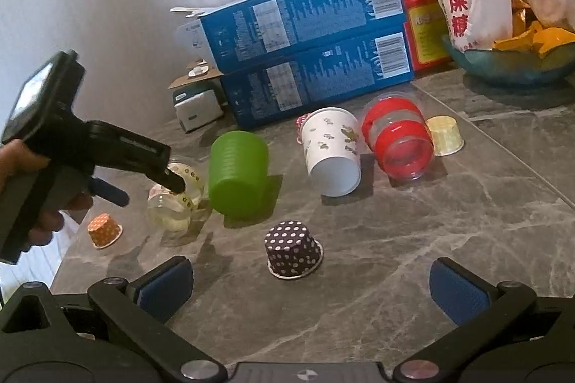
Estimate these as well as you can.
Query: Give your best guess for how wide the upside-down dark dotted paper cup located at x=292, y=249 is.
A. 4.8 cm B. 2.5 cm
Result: A. 4.8 cm
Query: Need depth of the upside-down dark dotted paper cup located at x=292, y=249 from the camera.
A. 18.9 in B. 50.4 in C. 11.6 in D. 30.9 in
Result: C. 11.6 in
